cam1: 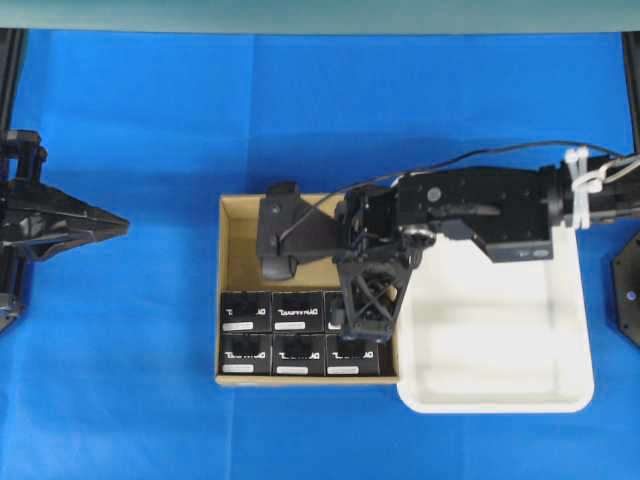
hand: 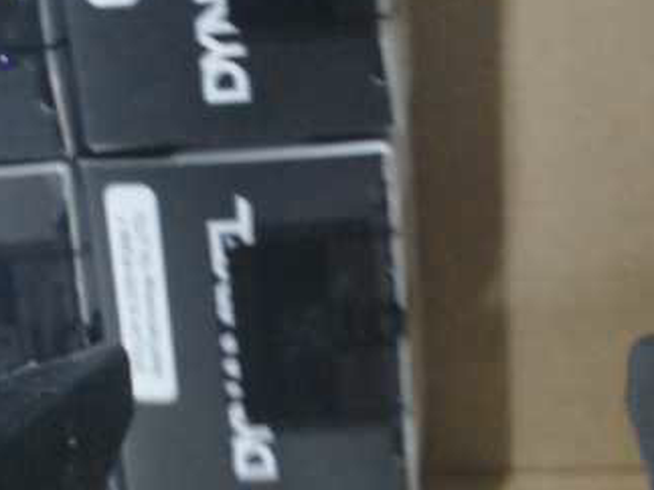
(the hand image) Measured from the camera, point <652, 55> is 24.2 centimetres away.
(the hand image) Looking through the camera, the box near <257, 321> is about 20.7 centimetres away.
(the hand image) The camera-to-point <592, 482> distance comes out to 26.3 centimetres.
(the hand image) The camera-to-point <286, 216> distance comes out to 20.2 centimetres.
